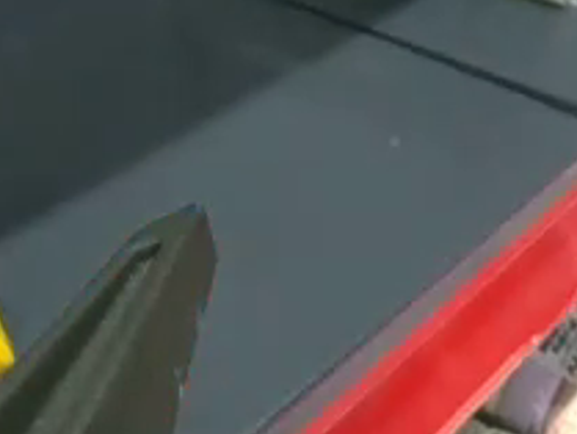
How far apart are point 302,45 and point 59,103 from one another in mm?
112

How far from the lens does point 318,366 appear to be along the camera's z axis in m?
0.28

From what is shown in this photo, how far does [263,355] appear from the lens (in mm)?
293

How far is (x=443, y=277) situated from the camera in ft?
0.99

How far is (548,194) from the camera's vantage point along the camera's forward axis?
1.068 feet

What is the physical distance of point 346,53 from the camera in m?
0.44

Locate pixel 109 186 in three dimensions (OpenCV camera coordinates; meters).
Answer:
(-0.067, -0.011, 0.384)

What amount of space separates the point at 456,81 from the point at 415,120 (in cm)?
3.4

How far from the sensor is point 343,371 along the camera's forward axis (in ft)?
0.92

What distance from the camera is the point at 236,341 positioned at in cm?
30.0

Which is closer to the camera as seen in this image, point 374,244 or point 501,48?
point 374,244

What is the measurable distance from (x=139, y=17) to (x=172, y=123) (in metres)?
0.12

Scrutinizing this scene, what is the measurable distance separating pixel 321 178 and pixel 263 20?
0.482 feet

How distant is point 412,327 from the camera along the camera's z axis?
29.3 cm

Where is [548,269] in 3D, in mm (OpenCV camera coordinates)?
(95, 20, 325)

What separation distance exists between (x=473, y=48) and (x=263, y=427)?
0.732 ft

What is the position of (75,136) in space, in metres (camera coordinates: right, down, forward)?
(-0.087, -0.033, 0.422)

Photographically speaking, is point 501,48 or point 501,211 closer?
point 501,211

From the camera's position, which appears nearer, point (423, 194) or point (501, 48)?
point (423, 194)

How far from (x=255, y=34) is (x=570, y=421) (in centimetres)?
40.0

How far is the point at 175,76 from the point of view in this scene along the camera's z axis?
0.45m
